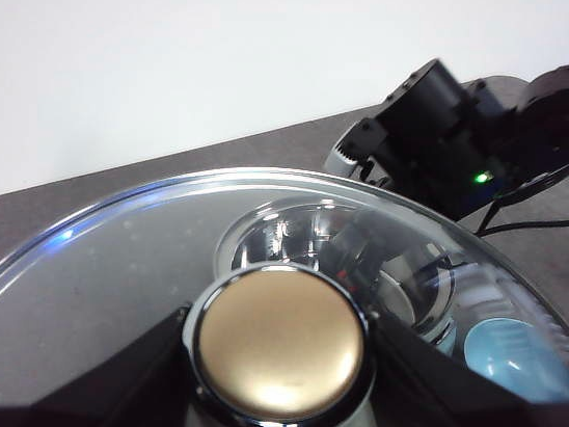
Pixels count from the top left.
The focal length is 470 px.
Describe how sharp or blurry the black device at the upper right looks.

The black device at the upper right looks somewhat soft and blurry.

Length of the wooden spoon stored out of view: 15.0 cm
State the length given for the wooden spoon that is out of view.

The wooden spoon's given length is 15.0 cm.

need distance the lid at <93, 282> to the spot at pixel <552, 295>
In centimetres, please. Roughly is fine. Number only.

60

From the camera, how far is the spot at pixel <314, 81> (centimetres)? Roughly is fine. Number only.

95

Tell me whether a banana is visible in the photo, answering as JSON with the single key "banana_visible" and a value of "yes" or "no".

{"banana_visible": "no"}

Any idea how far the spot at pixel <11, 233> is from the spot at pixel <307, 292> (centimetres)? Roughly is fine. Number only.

76

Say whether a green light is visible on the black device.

Yes, a green light is visible on the black device.

